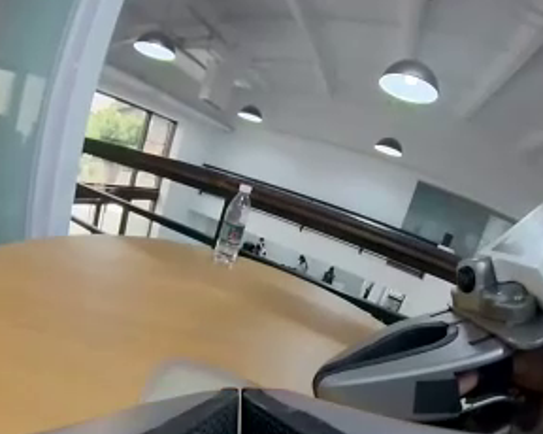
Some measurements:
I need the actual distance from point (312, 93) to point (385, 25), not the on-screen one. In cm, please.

Somewhere around 247.4 centimeters.

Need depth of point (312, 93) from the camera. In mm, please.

It's 5862 millimeters away.

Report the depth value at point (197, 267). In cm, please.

The depth is 69.9 centimeters.

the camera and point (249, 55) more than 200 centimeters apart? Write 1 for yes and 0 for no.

1

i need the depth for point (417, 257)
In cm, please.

The camera is 76.8 centimeters from point (417, 257).

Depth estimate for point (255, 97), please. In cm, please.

The camera is 608.7 centimeters from point (255, 97).

